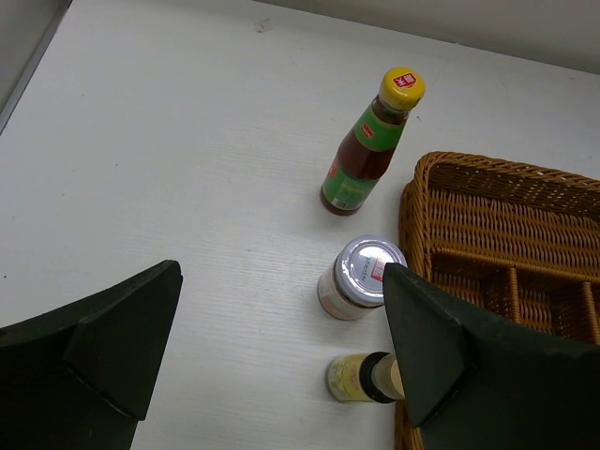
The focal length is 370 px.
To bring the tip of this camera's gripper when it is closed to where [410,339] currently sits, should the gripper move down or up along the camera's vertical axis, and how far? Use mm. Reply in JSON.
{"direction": "down", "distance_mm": 18}

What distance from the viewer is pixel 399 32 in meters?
0.58

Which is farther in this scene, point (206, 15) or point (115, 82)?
point (206, 15)

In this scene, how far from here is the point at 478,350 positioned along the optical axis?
2.82 inches

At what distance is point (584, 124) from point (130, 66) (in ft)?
2.19

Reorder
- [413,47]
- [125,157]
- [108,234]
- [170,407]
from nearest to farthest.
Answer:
[170,407], [108,234], [125,157], [413,47]

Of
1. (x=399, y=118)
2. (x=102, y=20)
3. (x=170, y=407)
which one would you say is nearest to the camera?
(x=399, y=118)

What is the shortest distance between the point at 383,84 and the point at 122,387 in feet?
0.85

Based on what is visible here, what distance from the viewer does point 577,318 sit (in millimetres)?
386

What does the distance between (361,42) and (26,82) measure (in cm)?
46.1

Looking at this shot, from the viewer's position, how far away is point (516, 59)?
0.59m

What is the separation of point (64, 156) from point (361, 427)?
0.43m

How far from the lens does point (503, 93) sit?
55.8cm

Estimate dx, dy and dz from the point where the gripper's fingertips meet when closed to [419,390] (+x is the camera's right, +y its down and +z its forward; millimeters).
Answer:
(42, 30, -43)

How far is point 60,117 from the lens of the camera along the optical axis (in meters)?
0.44

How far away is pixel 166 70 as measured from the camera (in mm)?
486

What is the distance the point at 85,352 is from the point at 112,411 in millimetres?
23

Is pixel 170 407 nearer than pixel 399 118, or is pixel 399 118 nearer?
pixel 399 118

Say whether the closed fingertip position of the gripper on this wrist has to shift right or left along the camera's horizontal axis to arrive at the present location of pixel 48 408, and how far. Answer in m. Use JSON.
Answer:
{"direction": "left", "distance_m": 0.043}

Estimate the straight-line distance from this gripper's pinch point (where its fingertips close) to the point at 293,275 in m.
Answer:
0.26

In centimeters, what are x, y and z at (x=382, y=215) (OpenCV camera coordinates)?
(10.9, -1.6, 44.7)

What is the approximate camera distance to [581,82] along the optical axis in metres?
0.59

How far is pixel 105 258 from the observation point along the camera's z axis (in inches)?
14.96

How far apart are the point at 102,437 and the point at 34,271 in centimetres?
34.6

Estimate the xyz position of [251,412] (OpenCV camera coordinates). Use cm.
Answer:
(-3.9, 17.3, 34.4)

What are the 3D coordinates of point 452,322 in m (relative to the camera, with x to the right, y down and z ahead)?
(0.037, 0.022, 0.085)

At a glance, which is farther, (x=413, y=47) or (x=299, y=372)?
(x=413, y=47)
